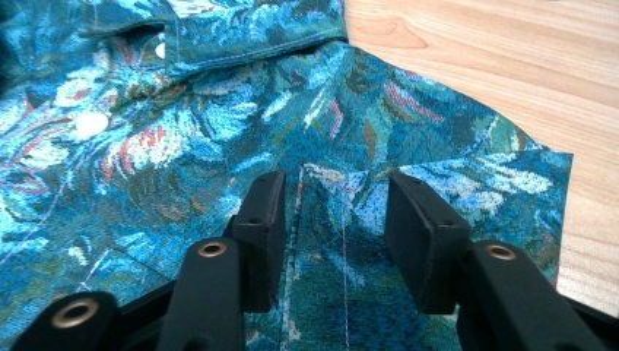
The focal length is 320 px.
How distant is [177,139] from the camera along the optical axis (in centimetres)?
13.7

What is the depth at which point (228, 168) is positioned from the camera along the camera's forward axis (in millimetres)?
132

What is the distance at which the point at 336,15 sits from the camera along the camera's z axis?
15.6 cm

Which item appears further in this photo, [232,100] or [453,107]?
[232,100]

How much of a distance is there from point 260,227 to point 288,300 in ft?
0.15

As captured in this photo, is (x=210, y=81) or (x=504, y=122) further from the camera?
(x=210, y=81)

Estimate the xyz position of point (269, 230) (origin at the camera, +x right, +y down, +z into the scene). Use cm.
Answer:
(-0.9, 1.2, 7.0)

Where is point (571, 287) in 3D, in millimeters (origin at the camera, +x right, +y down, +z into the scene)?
(88, 38, 106)

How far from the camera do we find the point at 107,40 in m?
0.17

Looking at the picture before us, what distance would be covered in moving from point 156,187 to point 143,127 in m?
0.03

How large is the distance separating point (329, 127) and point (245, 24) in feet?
0.23

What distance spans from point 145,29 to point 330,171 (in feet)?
0.42

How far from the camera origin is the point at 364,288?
105mm

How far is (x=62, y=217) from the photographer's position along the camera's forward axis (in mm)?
122

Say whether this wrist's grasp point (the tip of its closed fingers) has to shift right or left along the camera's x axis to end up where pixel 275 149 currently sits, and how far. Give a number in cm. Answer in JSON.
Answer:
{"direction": "left", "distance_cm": 2.3}

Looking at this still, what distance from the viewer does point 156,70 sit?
15.2 cm

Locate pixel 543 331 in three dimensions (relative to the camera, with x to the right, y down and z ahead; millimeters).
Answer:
(35, 23, 46)

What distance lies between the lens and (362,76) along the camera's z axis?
13.4 cm

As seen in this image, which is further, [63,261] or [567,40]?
[567,40]

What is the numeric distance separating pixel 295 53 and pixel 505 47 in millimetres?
110

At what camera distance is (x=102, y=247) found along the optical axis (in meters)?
0.12

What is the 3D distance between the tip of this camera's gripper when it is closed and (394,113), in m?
0.04

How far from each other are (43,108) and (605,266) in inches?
9.56

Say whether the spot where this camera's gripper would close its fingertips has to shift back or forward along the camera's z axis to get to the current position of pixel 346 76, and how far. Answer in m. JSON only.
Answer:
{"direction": "forward", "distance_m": 0.023}

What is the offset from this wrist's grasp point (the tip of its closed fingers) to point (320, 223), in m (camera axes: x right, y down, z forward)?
(-0.005, 0.011, 0.005)
